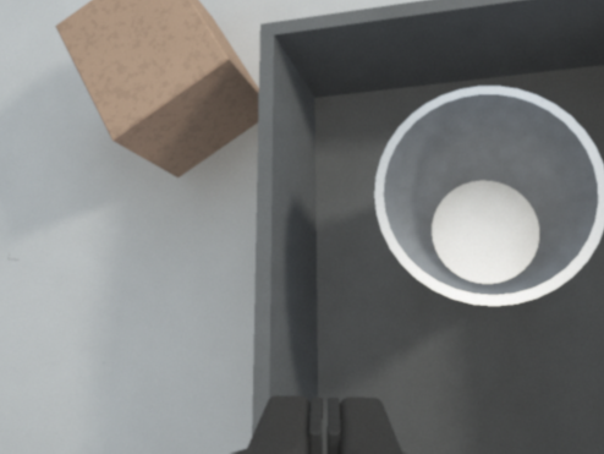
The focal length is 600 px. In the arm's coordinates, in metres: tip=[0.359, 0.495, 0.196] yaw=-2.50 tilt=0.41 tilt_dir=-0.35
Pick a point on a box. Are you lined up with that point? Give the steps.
Box: pixel (160, 69)
Where the gripper would land: (406, 389)
Error right in the image ≈ -0.098 m
Error up in the image ≈ 0.133 m
Image right, in the arm's axes = (cos(yaw), sin(yaw)) = (cos(-2.50), sin(-2.50)) = (-0.801, -0.598)
Image up, in the arm's axes = (-sin(yaw), cos(yaw)) = (0.598, -0.801)
Move = error right × image right + error up × image up = -0.098 × (-0.801, -0.598) + 0.133 × (0.598, -0.801) = (0.158, -0.048) m
New position = tip + move = (0.359, 0.495) + (0.158, -0.048) = (0.517, 0.447) m
Length of the move = √(0.158² + (-0.048)²) = 0.165 m
Lined up (within 0.02 m)? 0.165 ≥ 0.02, so no
